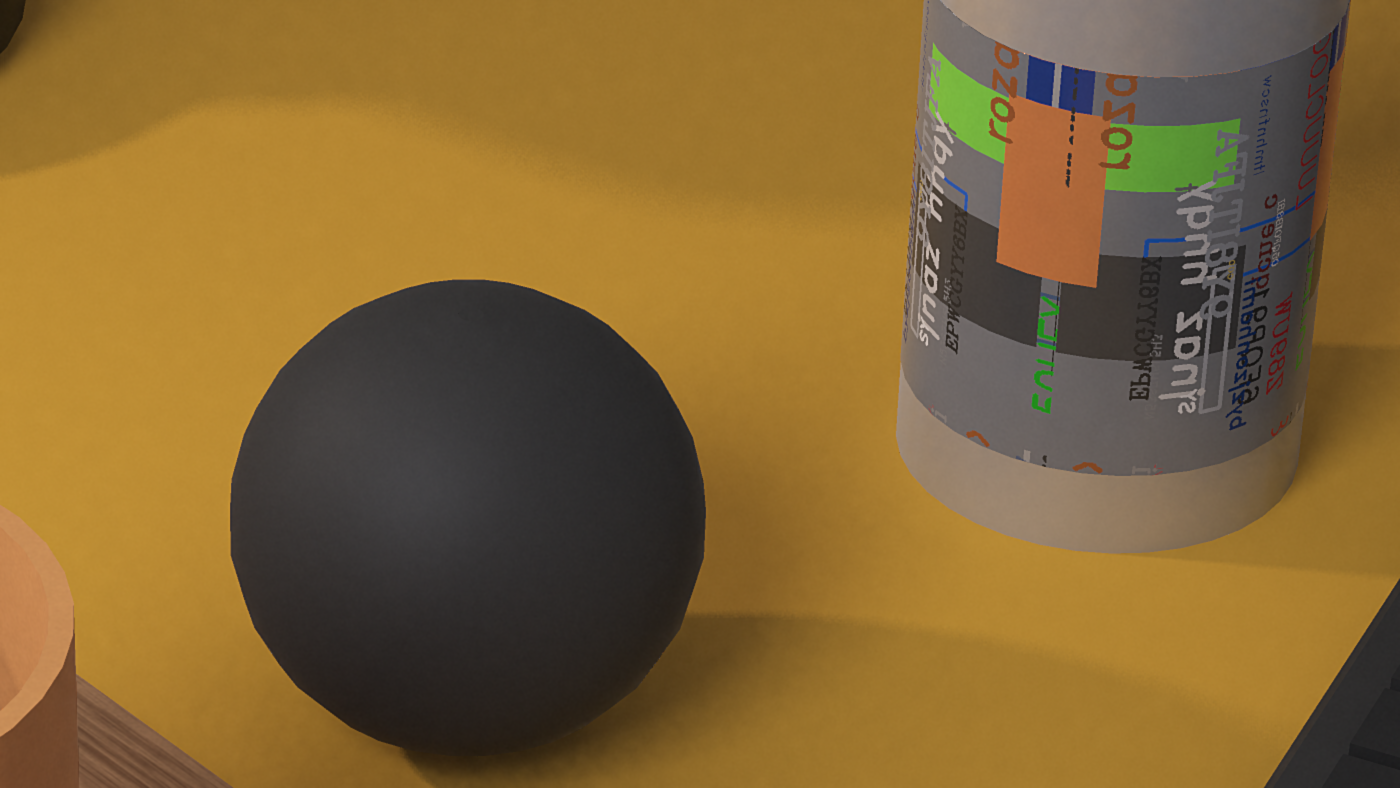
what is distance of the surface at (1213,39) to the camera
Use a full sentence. The distance between the lens and the surface at (1213,39) is 32.6 inches.
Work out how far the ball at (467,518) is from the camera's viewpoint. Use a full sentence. The camera depth at the ball at (467,518) is 30.6 inches.
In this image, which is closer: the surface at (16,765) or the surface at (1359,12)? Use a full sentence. Looking at the surface at (16,765) and the surface at (1359,12), the camera sits closer to the surface at (16,765).
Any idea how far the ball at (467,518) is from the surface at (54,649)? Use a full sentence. Measured point to point, the ball at (467,518) and the surface at (54,649) are 5.6 inches apart.
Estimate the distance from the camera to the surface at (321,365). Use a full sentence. The depth of the surface at (321,365) is 31.3 inches.
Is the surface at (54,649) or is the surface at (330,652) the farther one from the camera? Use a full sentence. Ranking the surface at (54,649) and the surface at (330,652) by depth, the farther comes out as the surface at (330,652).
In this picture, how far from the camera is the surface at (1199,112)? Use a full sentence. The estimated depth of the surface at (1199,112) from the camera is 32.8 inches.
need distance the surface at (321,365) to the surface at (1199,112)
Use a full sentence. Between the surface at (321,365) and the surface at (1199,112), the distance is 5.6 inches.
